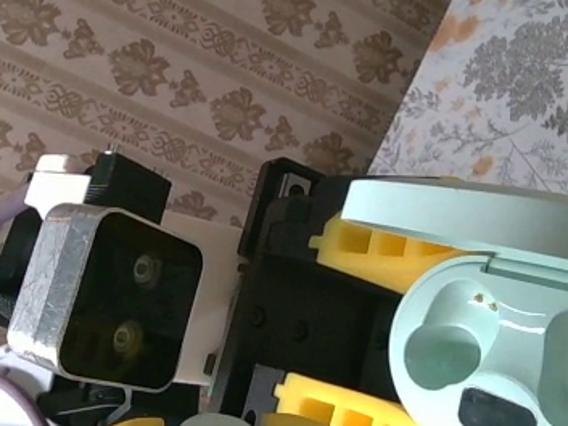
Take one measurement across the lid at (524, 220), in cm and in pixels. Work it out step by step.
Physical size ≈ 1.0 cm
Edge pixels: (517, 259), (530, 191)
Apparent size = sqrt((530 - 517)^2 + (259 - 191)^2) = 69 px
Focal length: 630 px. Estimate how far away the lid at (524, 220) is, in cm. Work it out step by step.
Distance = focal length * physical size / apparent size = 630 * 1.0 / 69 = 9.1 cm
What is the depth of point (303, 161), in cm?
81.8
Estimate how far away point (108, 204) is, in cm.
16.6
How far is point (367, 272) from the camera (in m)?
0.164
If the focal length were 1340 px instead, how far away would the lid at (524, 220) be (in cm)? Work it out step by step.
Distance = focal length * physical size / apparent size = 1340 * 1.0 / 69 = 19.4 cm
